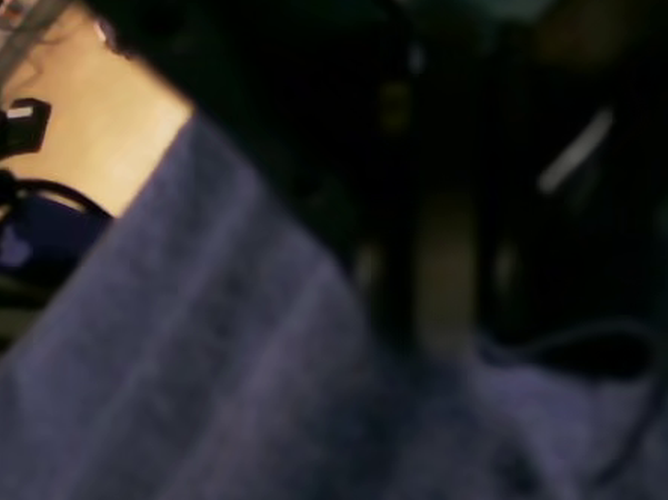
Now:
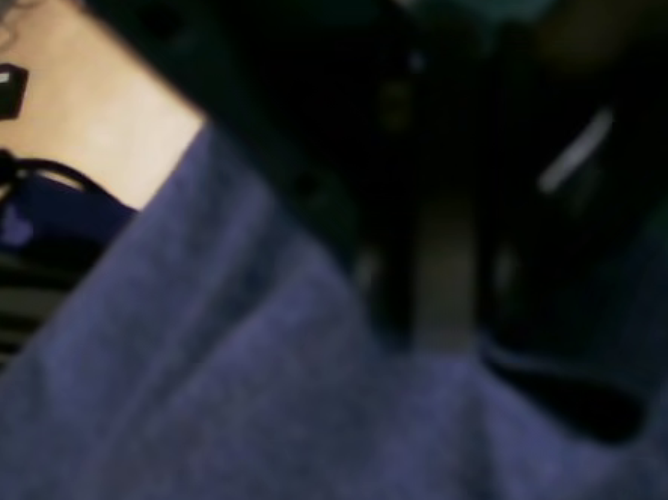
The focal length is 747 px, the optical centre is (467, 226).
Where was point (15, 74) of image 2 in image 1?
[38, 108]
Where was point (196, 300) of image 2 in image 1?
[175, 308]
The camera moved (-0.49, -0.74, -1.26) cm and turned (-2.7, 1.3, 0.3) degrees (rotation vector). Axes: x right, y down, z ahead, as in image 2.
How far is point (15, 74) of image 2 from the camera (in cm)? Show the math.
In image 1: (38, 108)
Lens distortion: too large to triangulate
Depth by eye: about 163.8 cm
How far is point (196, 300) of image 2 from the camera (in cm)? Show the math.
In image 1: (175, 308)
Lens distortion: too large to triangulate
Depth by eye: about 19.3 cm
